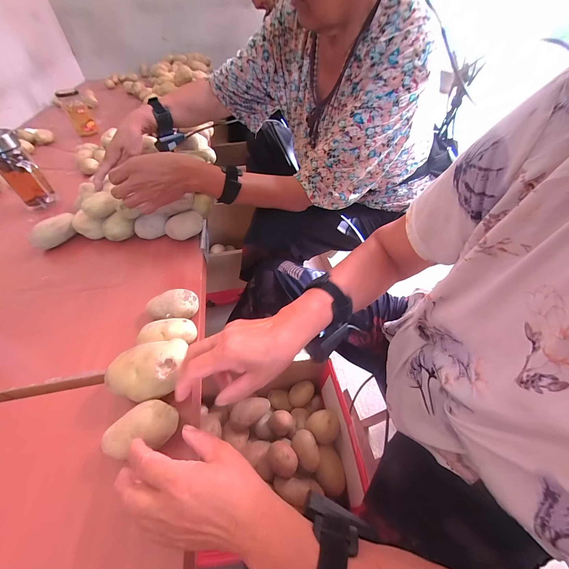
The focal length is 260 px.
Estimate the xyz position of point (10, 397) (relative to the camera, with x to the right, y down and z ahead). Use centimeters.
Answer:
(-36.8, 15.1, 34.9)

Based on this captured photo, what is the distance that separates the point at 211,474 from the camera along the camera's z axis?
0.718 ft

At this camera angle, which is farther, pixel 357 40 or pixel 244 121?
pixel 244 121

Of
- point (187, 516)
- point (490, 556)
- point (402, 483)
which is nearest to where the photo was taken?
point (187, 516)

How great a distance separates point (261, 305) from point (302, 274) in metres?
0.11

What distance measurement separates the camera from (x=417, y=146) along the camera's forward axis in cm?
53.2

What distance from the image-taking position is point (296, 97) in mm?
566

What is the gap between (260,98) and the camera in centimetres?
61.7

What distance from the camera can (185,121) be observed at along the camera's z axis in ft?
2.00

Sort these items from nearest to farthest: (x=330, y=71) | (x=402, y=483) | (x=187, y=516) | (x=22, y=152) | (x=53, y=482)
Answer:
1. (x=187, y=516)
2. (x=53, y=482)
3. (x=402, y=483)
4. (x=330, y=71)
5. (x=22, y=152)

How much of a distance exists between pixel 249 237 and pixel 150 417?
0.38 metres

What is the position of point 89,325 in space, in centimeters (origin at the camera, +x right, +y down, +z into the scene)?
(-32.4, 6.8, 43.3)

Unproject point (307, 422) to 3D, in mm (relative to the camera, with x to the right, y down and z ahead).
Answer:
(43, 260, 490)

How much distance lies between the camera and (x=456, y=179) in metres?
0.23

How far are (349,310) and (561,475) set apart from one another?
0.21 meters

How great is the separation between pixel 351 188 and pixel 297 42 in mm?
296

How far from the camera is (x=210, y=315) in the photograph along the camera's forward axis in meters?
0.89

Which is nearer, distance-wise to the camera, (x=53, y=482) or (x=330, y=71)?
(x=53, y=482)

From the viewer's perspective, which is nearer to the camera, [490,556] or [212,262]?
[490,556]

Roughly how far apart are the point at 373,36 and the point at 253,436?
2.425 feet

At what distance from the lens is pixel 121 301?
0.45m

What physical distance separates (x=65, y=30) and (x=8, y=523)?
2.23 meters

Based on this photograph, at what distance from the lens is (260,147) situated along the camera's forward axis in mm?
874
